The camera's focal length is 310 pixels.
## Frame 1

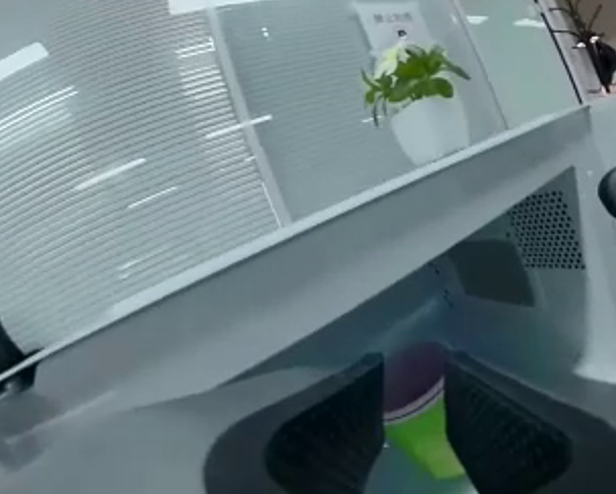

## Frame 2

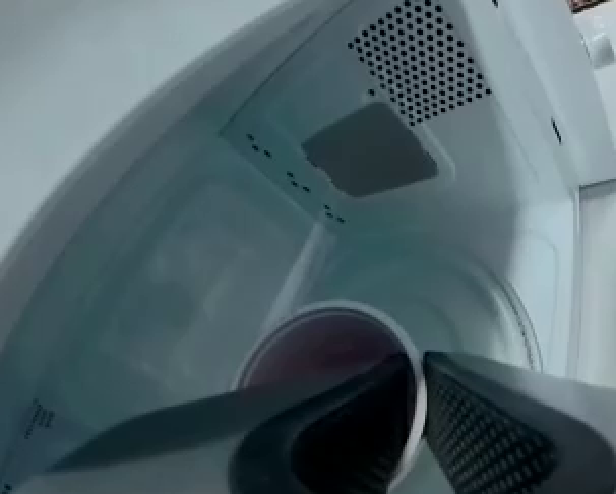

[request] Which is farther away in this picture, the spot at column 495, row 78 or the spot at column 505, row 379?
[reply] The spot at column 495, row 78
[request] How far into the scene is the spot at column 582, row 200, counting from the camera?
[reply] Around 0.180 m
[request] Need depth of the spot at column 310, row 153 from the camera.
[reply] Around 0.258 m
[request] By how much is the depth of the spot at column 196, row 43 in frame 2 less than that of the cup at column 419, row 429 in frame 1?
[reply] 0.125 m
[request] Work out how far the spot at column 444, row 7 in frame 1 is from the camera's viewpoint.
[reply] Around 1.083 m
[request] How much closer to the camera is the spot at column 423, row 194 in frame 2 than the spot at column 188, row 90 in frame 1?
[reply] 0.666 m
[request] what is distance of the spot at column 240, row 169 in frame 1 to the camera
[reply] Around 0.924 m
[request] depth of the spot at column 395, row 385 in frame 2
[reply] Around 0.101 m
